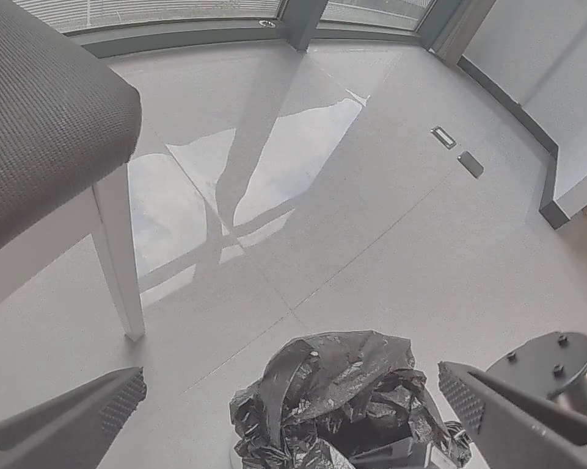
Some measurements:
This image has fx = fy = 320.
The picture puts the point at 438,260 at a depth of 84 cm.
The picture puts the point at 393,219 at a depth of 85 cm.
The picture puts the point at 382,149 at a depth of 103 cm.
